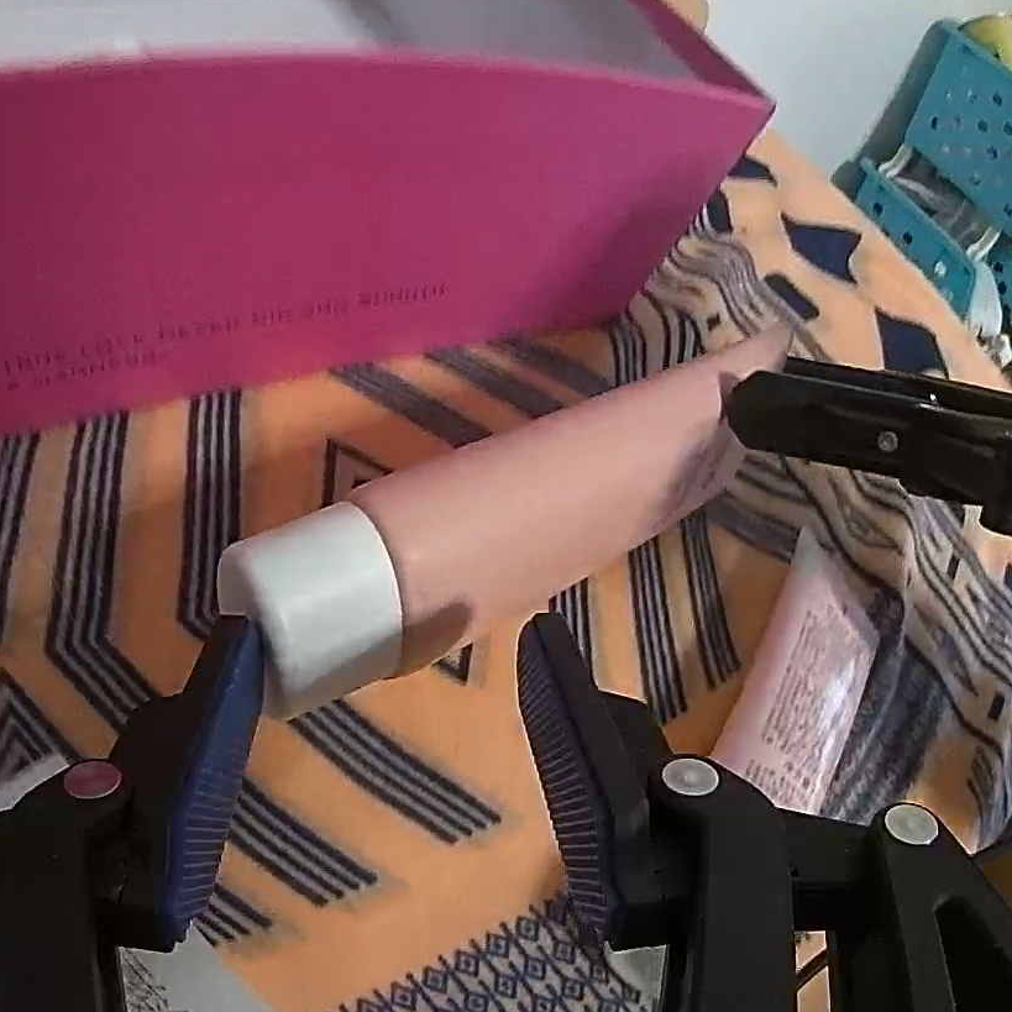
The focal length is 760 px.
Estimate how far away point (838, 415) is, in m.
0.146
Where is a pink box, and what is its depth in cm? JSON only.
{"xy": [30, 119], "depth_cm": 10.8}
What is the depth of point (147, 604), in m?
0.163
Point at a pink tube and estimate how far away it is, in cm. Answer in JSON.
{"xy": [449, 549], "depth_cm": 13.0}
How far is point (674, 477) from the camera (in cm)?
16.0
